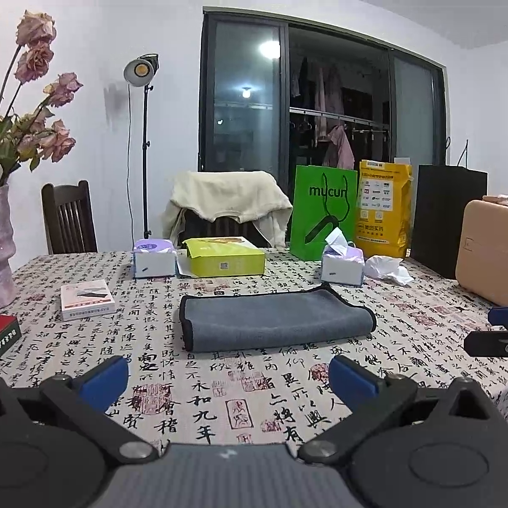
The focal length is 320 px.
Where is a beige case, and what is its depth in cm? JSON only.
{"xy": [496, 261], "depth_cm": 53.3}
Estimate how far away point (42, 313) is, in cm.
51.0
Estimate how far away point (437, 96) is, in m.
2.19
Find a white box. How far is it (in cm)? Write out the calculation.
Position in the image: (154, 257)
Endpoints: (133, 259), (176, 256)
Size in pixels = sqrt((176 - 133)^2 + (259 - 256)^2) = 43 px
Real size: about 9.7 cm
Distance from the camera = focal length * real size / size in pixels = 320 * 9.7 / 43 = 72.2 cm
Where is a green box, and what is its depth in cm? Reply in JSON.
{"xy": [325, 193], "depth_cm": 83.6}
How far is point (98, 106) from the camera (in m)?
1.49
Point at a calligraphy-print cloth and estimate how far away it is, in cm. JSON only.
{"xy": [264, 394], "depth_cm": 34.0}
